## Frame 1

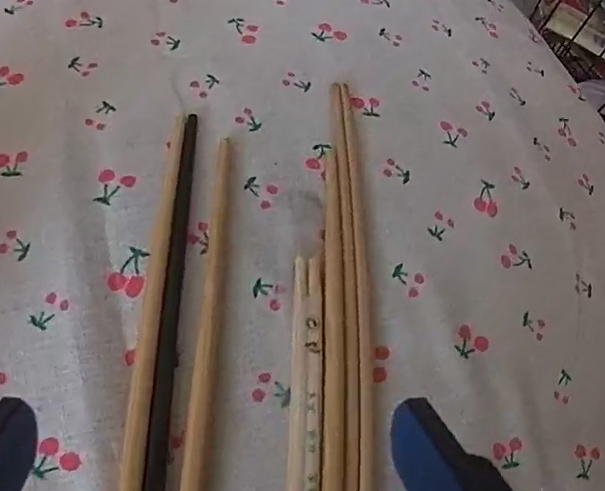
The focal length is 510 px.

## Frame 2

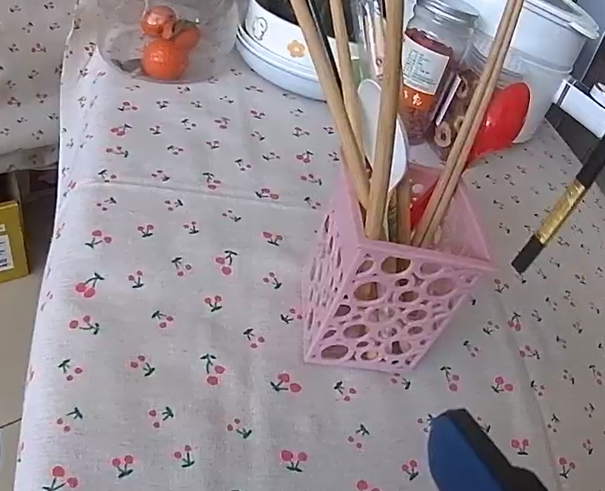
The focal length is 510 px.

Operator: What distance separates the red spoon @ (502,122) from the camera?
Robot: 0.261 m
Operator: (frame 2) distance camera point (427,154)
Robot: 0.490 m
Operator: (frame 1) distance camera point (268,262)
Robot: 0.176 m
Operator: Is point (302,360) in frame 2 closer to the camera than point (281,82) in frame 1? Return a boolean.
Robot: false
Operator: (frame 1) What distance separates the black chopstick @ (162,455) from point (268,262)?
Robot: 0.073 m
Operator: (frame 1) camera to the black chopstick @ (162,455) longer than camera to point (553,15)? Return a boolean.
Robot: false
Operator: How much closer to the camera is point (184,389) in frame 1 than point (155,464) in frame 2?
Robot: 0.067 m
